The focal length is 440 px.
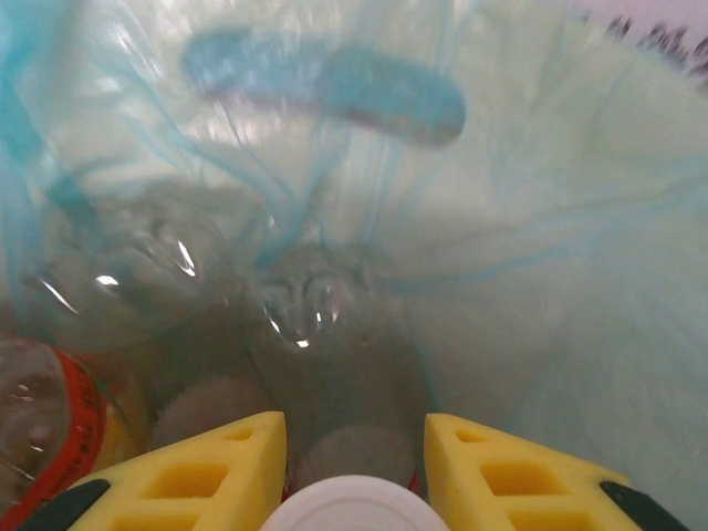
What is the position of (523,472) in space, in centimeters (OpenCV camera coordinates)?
(2.8, 3.3, 7.1)

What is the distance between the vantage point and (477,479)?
0.209 ft

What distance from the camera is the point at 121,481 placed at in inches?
2.50

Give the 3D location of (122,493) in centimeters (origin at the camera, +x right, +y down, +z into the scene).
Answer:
(-3.3, 3.1, 6.0)

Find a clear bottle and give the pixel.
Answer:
[333,344]

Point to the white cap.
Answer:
(354, 508)

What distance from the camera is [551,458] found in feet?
0.23

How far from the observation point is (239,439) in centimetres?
7.9

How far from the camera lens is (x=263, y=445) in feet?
0.25

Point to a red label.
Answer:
(83, 416)

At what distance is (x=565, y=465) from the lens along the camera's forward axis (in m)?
0.07

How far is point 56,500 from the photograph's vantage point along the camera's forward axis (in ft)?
0.19

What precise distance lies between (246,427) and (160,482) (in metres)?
0.02

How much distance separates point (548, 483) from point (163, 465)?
0.06m

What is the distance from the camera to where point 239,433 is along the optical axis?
81 millimetres
